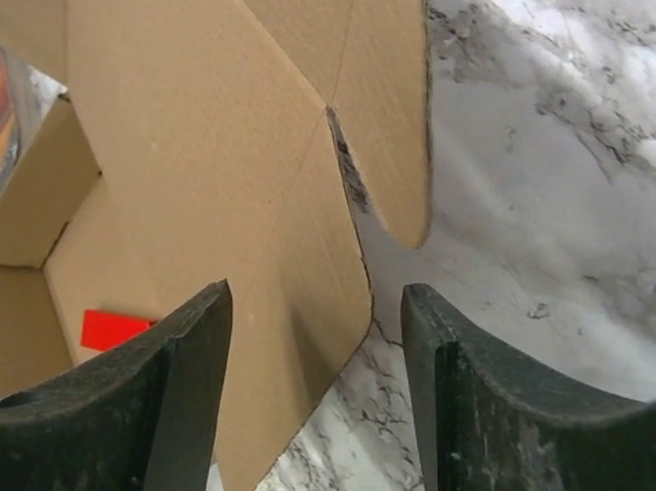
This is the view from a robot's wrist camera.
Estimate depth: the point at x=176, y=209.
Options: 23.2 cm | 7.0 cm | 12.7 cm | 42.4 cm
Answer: 23.2 cm
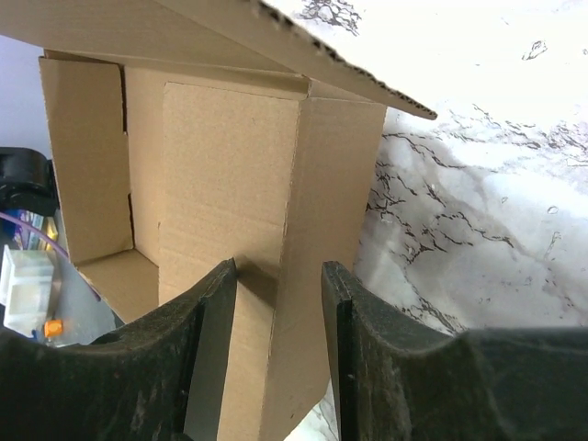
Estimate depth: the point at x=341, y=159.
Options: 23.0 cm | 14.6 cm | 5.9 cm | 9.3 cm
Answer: 14.6 cm
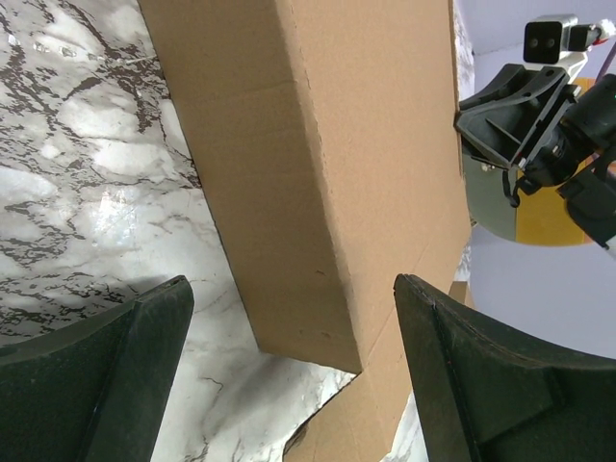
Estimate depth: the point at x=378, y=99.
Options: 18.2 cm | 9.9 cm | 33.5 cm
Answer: 18.2 cm
